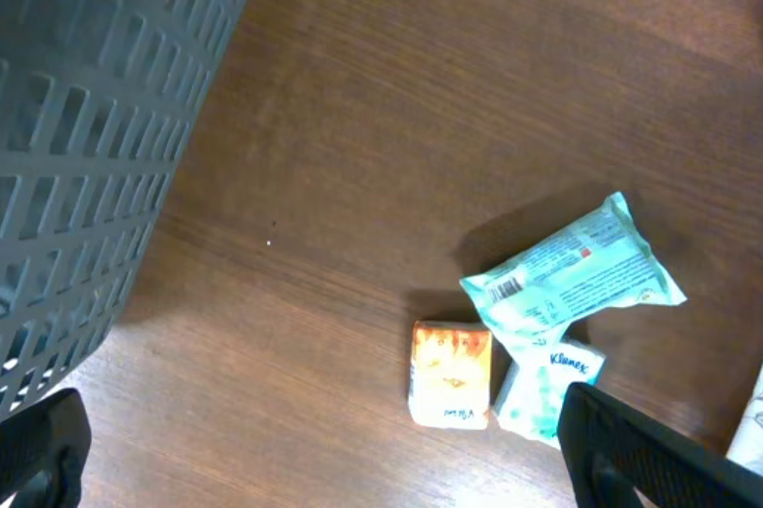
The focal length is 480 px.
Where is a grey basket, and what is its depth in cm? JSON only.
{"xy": [33, 79], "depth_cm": 16.4}
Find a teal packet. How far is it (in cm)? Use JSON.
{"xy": [589, 270], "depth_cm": 32.0}
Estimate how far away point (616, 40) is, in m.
0.337
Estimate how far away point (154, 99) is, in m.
0.266
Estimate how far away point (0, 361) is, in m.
0.223
